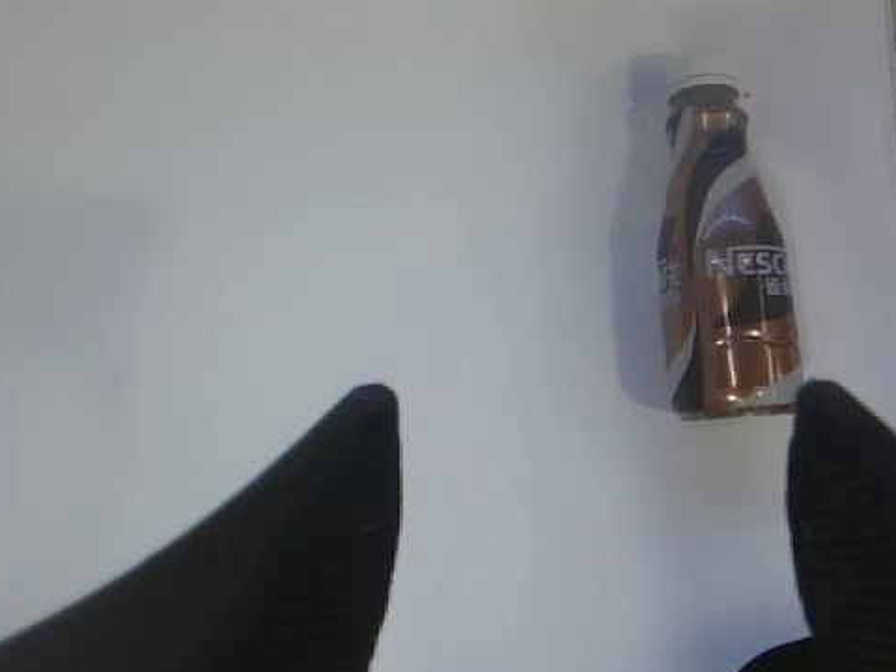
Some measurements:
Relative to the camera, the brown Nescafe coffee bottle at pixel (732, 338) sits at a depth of 14.9 inches.
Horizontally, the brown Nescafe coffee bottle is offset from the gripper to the right.
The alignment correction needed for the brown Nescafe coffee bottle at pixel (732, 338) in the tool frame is 2.3 inches to the right and 4.5 inches down.
